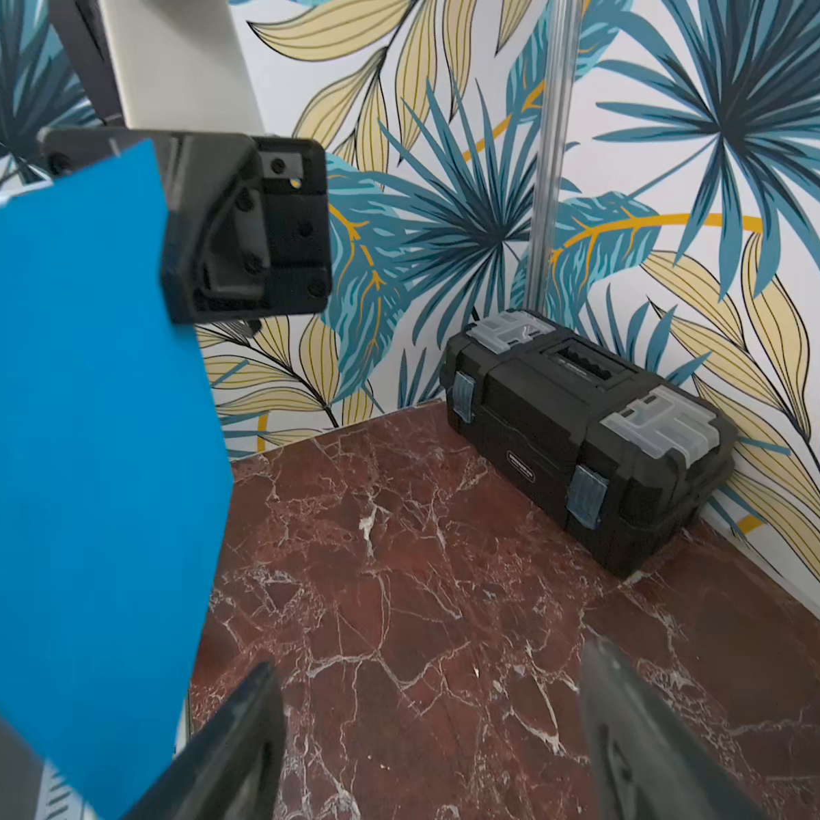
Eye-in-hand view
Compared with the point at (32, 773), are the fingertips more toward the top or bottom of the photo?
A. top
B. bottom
A
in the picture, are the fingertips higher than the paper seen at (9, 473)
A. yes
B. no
B
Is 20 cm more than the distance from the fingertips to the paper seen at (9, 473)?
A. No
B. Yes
B
